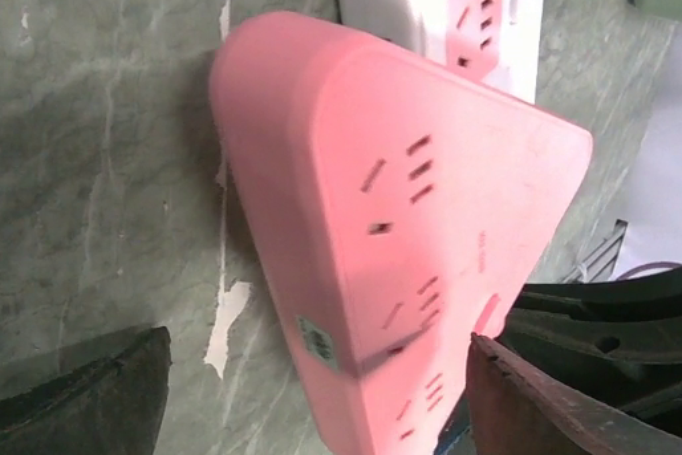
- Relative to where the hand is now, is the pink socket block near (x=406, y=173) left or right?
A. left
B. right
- B
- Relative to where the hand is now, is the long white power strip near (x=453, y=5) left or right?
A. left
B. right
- B
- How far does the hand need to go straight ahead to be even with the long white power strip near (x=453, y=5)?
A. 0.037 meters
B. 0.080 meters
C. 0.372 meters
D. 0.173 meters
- B
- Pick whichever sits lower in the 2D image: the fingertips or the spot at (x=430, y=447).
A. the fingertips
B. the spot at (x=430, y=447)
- B
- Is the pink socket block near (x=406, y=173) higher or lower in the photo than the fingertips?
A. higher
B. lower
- A
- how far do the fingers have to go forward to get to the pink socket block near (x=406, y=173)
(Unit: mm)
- 13 millimeters
